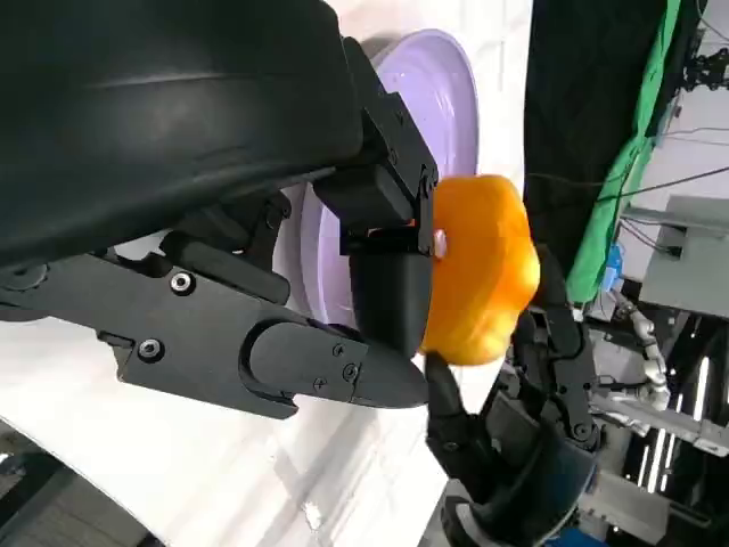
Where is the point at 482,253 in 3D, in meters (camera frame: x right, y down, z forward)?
(0.046, -0.009, 0.185)

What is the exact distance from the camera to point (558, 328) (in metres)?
0.245

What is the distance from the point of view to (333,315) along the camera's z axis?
0.247 metres

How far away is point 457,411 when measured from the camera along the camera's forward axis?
10.03 inches

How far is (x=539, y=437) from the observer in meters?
0.234

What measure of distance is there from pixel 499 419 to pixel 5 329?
0.241 metres

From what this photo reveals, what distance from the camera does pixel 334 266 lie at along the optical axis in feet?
0.785

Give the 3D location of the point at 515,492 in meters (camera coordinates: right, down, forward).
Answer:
(0.075, 0.114, 0.232)

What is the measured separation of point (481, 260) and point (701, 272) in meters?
1.304

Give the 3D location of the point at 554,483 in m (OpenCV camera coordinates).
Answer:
(0.092, 0.105, 0.223)

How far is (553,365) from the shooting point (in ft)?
0.803

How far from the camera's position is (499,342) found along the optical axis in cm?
19.0

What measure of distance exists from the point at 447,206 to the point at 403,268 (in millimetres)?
82

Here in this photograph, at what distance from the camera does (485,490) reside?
25.5 centimetres

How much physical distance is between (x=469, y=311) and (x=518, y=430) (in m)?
0.107

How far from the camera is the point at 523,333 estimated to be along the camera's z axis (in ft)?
0.844
